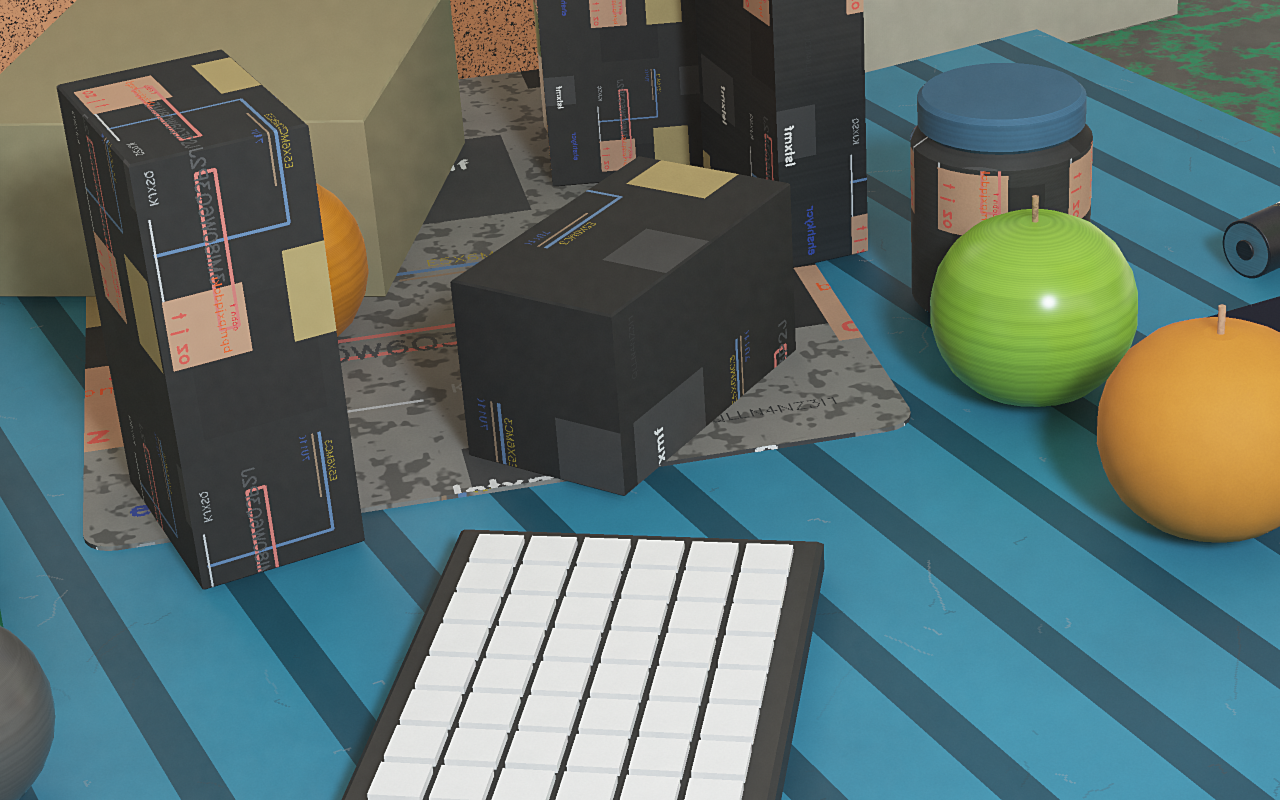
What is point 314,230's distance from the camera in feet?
2.651

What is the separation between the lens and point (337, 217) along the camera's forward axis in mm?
975

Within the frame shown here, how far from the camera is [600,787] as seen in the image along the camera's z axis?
2.314 ft

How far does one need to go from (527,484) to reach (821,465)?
4.39 inches

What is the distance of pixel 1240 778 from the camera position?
2.353ft

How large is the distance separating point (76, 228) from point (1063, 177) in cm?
43.2

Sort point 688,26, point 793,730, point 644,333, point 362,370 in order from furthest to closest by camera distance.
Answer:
1. point 688,26
2. point 362,370
3. point 644,333
4. point 793,730

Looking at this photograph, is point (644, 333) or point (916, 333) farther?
point (916, 333)

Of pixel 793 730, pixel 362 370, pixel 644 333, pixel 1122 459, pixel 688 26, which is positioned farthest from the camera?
pixel 688 26

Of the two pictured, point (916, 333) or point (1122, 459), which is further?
point (916, 333)

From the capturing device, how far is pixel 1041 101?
956 millimetres

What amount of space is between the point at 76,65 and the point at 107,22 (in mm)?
60

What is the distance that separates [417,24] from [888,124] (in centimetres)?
24.7

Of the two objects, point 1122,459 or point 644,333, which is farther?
point 644,333

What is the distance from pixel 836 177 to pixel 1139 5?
3.051m

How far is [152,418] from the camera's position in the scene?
84.4cm

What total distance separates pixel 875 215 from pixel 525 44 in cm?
49.2

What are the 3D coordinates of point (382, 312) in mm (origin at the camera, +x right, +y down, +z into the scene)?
(-112, -38, 1039)

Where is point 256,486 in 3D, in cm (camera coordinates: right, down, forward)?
(-13.5, 3.0, 83.7)

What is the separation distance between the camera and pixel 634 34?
1118mm

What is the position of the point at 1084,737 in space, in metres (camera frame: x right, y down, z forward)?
(0.138, 0.105, 0.740)

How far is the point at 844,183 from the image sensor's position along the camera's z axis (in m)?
1.043

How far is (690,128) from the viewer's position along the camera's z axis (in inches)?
44.94
